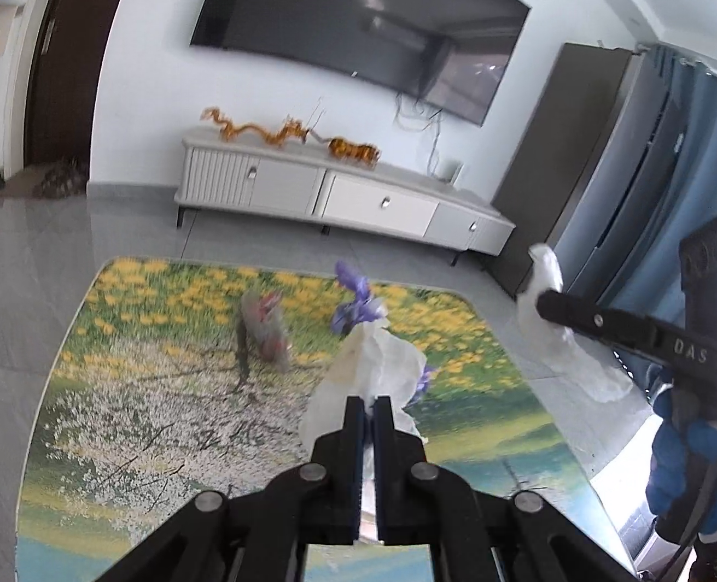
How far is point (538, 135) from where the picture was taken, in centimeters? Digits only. 171.8
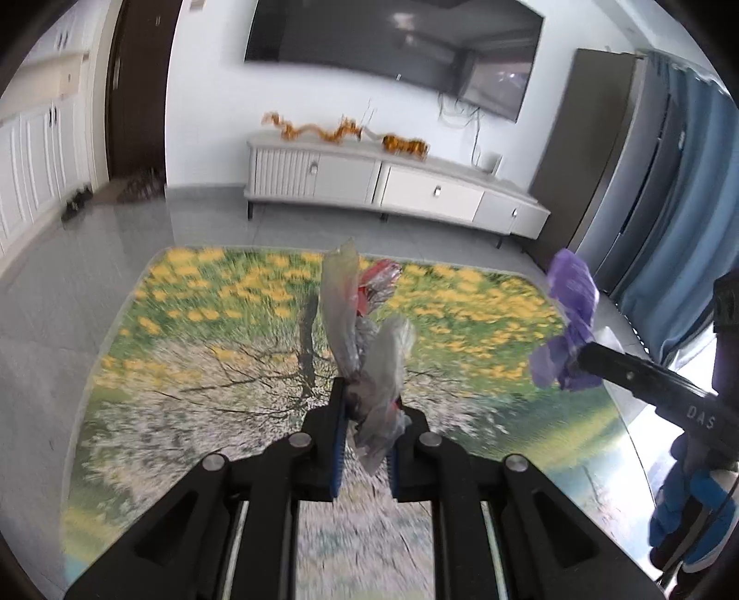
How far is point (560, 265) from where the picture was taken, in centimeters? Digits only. 14.7
